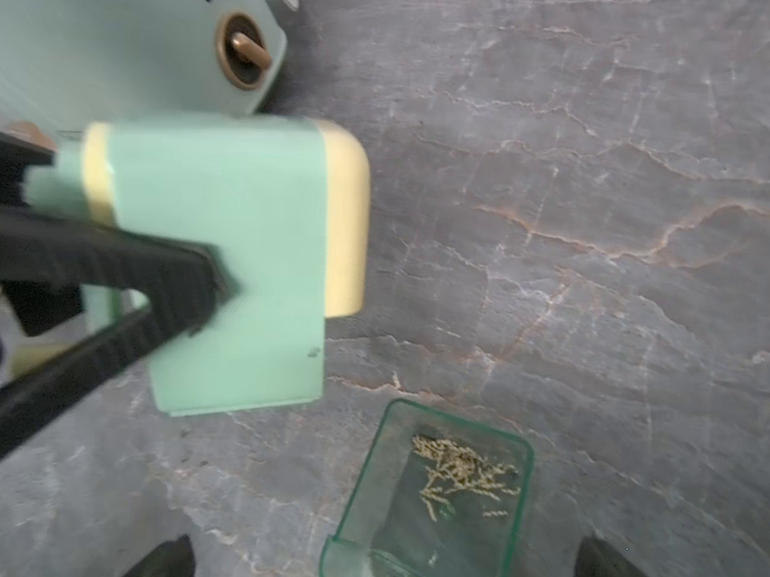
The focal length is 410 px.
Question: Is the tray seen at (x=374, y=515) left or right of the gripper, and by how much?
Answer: Close to 0.5 centimeters left.

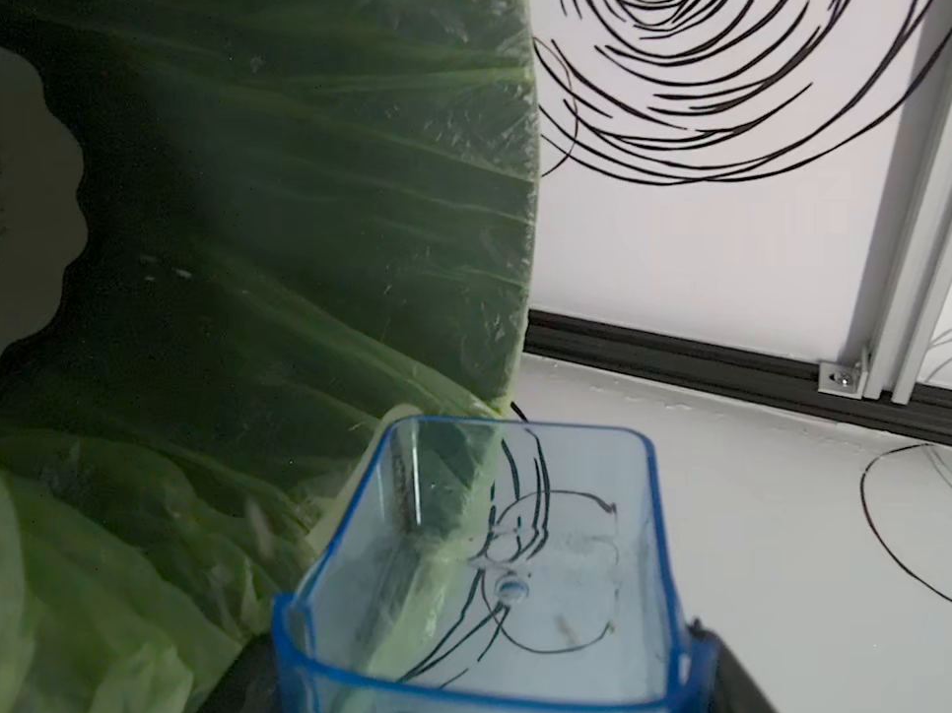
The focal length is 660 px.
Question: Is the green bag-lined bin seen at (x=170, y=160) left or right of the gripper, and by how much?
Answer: Close to 13.0 centimeters left.

